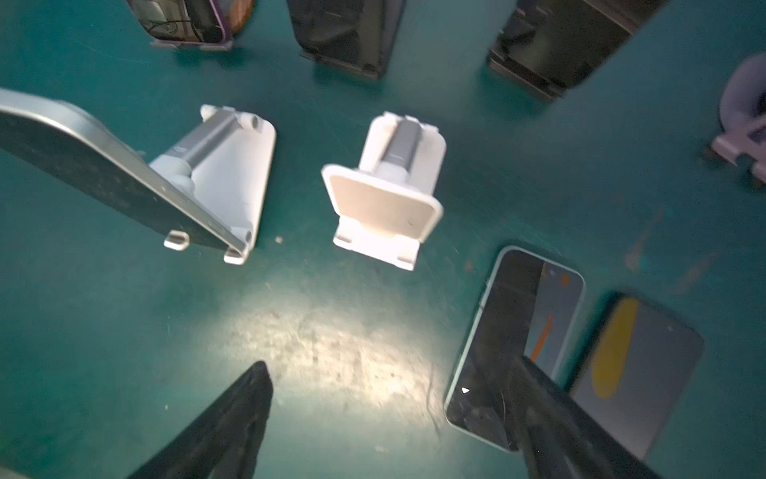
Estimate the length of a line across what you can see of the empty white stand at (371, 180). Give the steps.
True size ~ 6.2 cm
Edge pixels: (327, 165), (441, 204)
Size in the image = sqrt((441 - 327)**2 + (204 - 165)**2) = 120 px
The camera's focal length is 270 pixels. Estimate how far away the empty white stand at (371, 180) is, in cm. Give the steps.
Distance from the camera = focal length * true size / size in the image = 270 * 6.2 / 120 = 13.9 cm
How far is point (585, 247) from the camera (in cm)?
22.5
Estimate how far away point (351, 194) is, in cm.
15.2
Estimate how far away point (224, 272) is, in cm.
24.1
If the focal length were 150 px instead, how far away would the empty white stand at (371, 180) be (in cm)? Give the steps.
Distance from the camera = focal length * true size / size in the image = 150 * 6.2 / 120 = 7.8 cm
